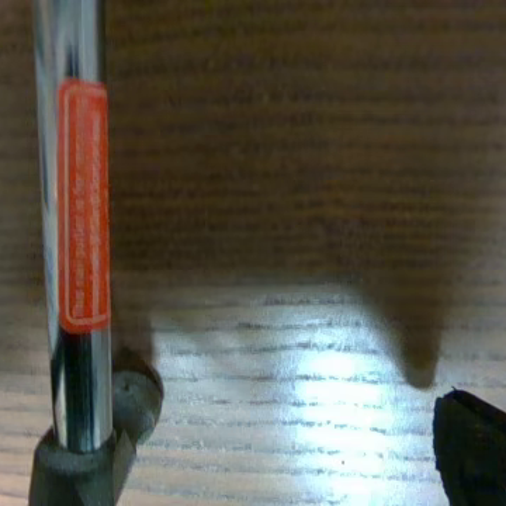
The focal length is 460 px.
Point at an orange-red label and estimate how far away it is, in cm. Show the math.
Location: (82, 184)
Endpoints: (79, 80), (83, 332)
Apparent span = √((83 − 79)² + (332 − 80)²) = 252 px
Physical span ≈ 3.5 cm
Distance = focal length × physical span ÷ apparent span = 460 × 3.5 ÷ 252 = 6.4 cm
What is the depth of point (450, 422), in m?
0.084
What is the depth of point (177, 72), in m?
0.082
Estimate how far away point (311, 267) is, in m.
0.095
